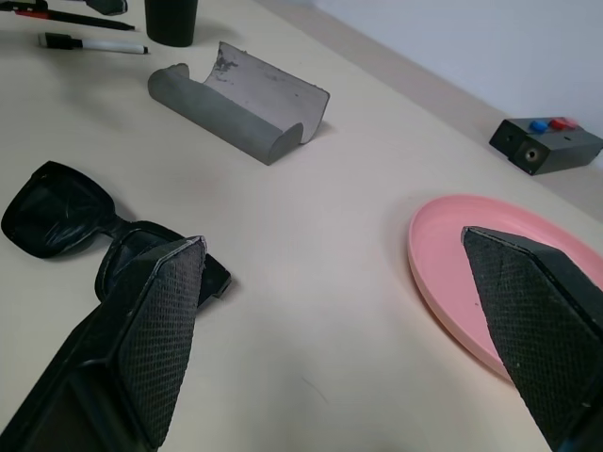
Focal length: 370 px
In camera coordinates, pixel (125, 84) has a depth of 0.395 metres.
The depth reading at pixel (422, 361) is 0.232 metres.
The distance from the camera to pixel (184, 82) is 0.347 metres.
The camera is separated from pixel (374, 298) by 0.261 metres.
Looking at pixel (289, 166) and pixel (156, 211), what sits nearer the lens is pixel (156, 211).
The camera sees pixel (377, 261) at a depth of 0.289 metres.
